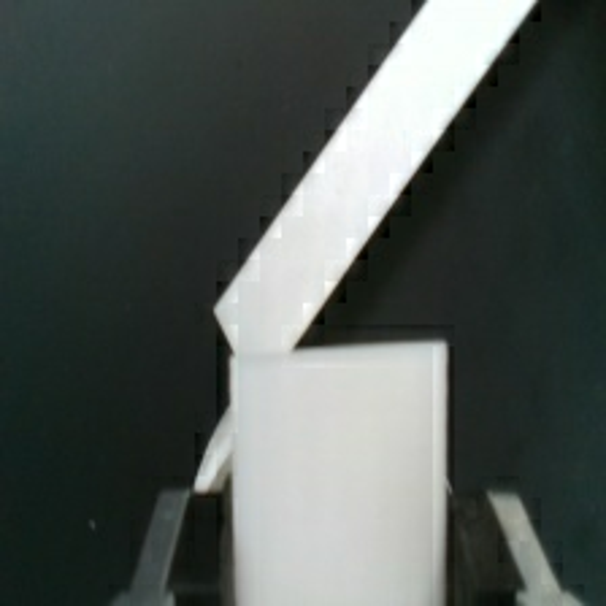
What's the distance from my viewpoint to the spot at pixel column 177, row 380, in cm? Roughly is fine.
16 cm

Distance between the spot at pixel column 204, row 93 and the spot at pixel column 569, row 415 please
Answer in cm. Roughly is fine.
16 cm

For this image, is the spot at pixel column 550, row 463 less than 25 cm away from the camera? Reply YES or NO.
YES

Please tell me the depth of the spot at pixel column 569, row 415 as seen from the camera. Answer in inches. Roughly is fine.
7 in

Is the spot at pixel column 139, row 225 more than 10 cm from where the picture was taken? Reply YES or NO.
YES

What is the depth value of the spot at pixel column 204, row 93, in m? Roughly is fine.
0.16 m

